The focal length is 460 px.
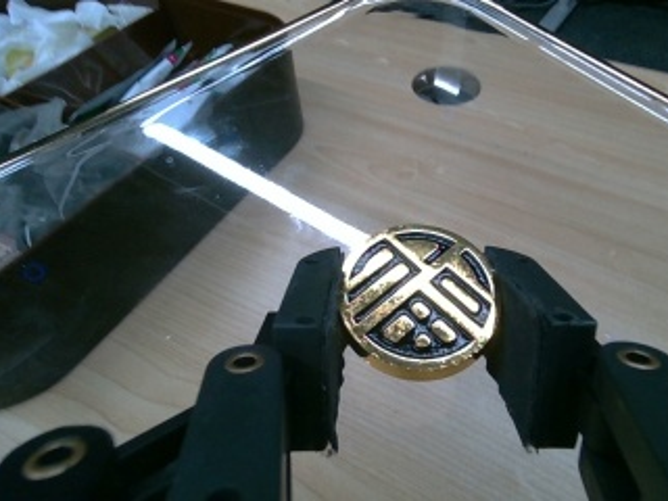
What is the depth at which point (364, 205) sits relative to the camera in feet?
0.857

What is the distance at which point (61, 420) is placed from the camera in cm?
20.3

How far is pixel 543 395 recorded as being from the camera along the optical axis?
0.071 meters

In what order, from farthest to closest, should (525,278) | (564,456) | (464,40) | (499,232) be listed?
(464,40) > (499,232) > (564,456) > (525,278)

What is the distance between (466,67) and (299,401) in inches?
12.95

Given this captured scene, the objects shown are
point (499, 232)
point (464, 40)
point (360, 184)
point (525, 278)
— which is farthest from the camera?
point (464, 40)

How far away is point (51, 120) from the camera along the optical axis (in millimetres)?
238

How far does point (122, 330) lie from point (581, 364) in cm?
21.3

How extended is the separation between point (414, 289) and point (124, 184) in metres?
0.155

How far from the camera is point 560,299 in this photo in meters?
0.074

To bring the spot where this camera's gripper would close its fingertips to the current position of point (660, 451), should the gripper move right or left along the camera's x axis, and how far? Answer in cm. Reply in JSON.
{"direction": "right", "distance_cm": 1.8}

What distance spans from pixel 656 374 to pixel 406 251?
0.049 metres

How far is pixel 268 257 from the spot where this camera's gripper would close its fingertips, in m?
0.145

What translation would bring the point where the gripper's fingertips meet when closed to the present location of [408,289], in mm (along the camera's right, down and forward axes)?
(-4, 1, -21)

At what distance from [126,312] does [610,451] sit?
0.219 metres

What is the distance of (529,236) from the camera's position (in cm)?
23.7

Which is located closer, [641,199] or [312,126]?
[641,199]

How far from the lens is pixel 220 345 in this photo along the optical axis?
0.217 m

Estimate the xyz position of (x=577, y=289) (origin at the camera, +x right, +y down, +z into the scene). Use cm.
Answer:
(12.1, 1.9, 21.5)

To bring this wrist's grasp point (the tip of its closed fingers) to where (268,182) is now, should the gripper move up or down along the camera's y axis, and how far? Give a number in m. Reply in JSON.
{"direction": "up", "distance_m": 0.048}

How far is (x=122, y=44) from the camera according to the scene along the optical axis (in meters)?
0.310

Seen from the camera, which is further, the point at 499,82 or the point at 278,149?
the point at 499,82

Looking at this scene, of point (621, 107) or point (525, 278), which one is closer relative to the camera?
point (525, 278)

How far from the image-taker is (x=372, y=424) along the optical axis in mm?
187

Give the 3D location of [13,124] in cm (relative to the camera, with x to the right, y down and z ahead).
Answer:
(-16.0, -6.4, 24.1)

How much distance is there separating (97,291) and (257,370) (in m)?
0.170

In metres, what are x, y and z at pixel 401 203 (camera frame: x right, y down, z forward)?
(0.040, -0.027, 0.260)
